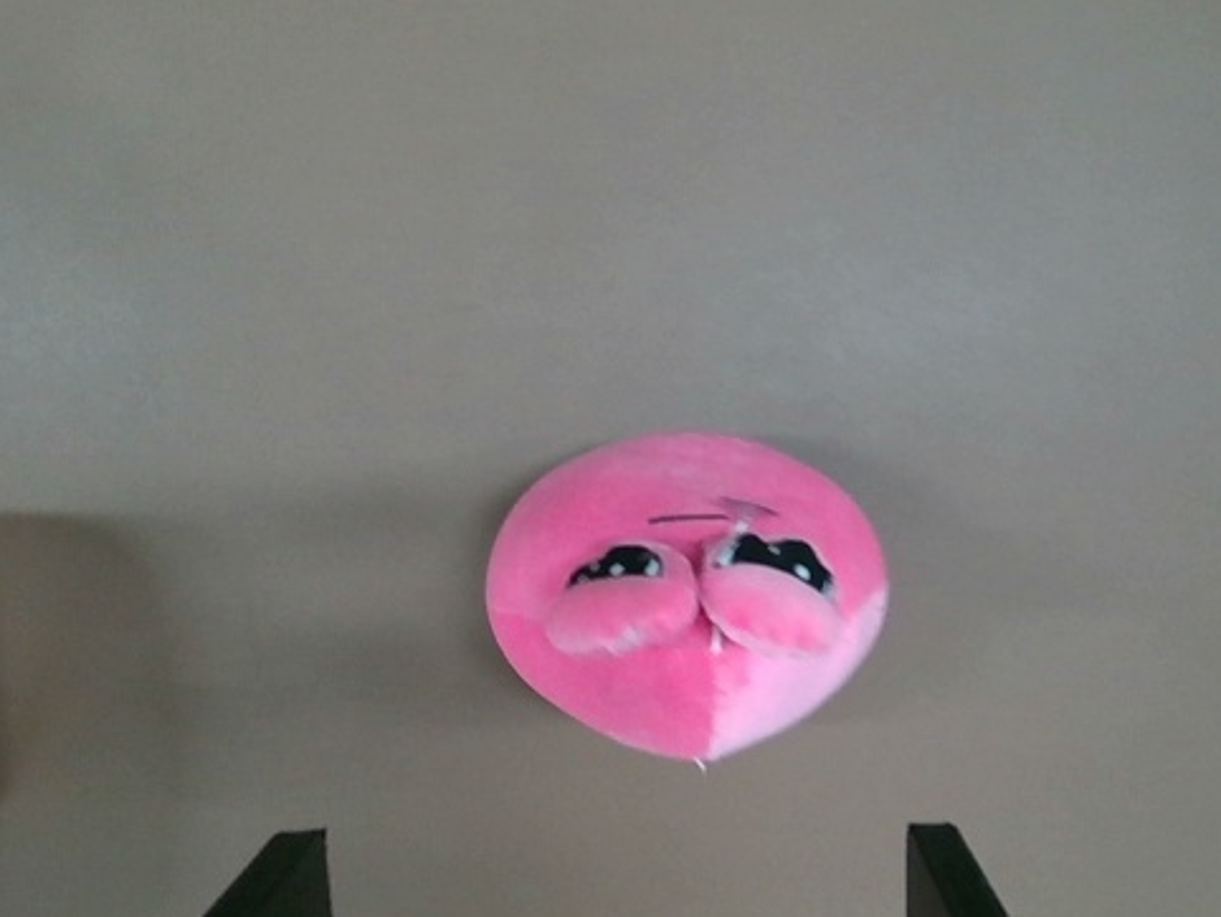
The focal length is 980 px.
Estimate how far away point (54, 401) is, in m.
0.538
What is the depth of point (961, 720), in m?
0.551
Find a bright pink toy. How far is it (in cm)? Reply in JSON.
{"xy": [687, 586], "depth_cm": 36.5}
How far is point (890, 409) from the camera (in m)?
0.534
